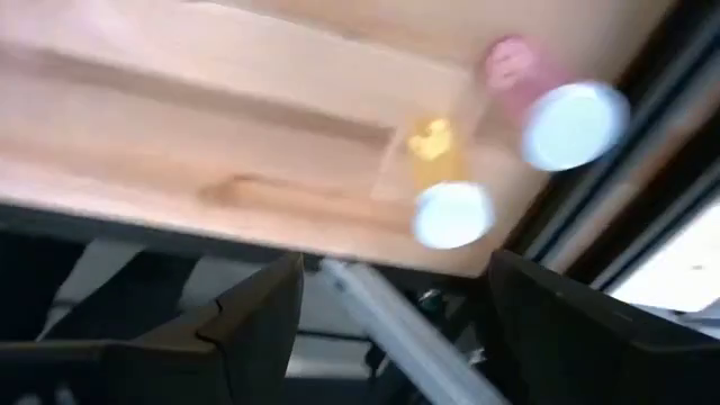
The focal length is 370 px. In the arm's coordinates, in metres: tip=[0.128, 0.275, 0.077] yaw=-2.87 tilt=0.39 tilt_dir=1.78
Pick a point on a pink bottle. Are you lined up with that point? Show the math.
Pink bottle: pixel (570, 111)
Going straight down, the gripper lands at: (395, 120)
Gap right in the image ≈ 0.046 m
Gap up in the image ≈ 0.037 m
Image right, in the arm's axes = (cos(yaw), sin(yaw)) = (cos(-2.87), sin(-2.87)) = (-0.963, -0.268)
Image up, in the arm's axes = (-sin(yaw), cos(yaw)) = (0.268, -0.963)
Move = gap right × image right + gap up × image up = 0.046 × (-0.963, -0.268) + 0.037 × (0.268, -0.963) = (-0.034, -0.048) m
Goal = tip + move = (0.128, 0.275) + (-0.034, -0.048) = (0.094, 0.227) m
Length of the move = √((-0.034)² + (-0.048)²) = 0.059 m
Lined up (within 0.02 m)? 0.059 ≥ 0.02, so no
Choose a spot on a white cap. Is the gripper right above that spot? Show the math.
White cap: pixel (453, 212)
Going straight down, the gripper lands at: (395, 120)
Gap right in the image ≈ 0.018 m
Gap up in the image ≈ 0.001 m
Image right, in the arm's axes = (cos(yaw), sin(yaw)) = (cos(-2.87), sin(-2.87)) = (-0.963, -0.268)
Image up, in the arm's axes = (-sin(yaw), cos(yaw)) = (0.268, -0.963)
Move = gap right × image right + gap up × image up = 0.018 × (-0.963, -0.268) + 0.001 × (0.268, -0.963) = (-0.017, -0.006) m
Goal = tip + move = (0.128, 0.275) + (-0.017, -0.006) = (0.111, 0.269) m
Length of the move = √((-0.017)² + (-0.006)²) = 0.018 m
Lined up (within 0.02 m)? 0.018 < 0.02, so yes
